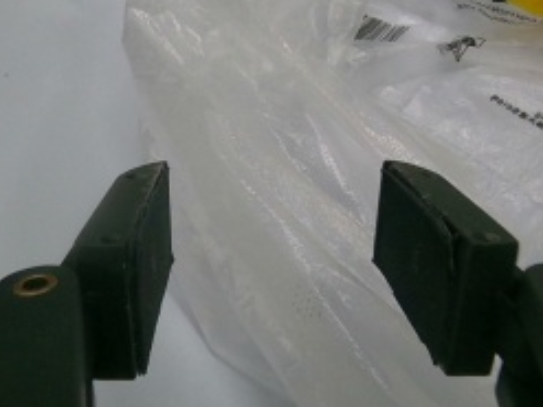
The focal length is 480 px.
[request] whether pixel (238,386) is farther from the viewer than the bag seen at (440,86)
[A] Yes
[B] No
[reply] [B] No
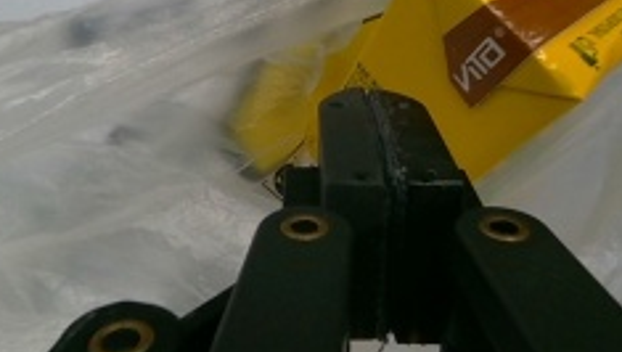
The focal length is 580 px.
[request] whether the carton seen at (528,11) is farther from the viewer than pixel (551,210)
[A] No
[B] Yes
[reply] [A] No
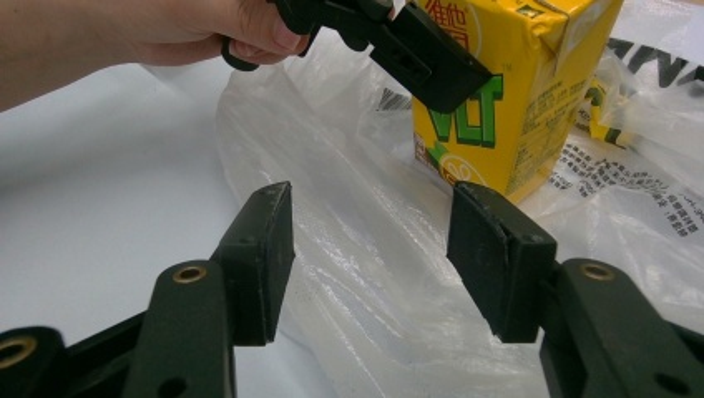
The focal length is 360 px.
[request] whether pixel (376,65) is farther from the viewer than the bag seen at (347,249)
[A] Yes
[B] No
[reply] [A] Yes
